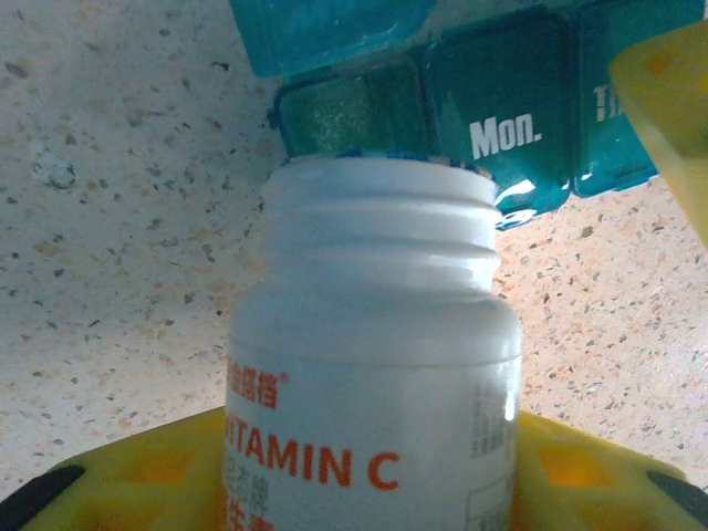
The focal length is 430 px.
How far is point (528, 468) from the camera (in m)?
0.064
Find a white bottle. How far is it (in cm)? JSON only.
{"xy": [374, 365], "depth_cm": 4.6}
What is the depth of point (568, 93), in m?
0.083
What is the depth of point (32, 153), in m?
0.090
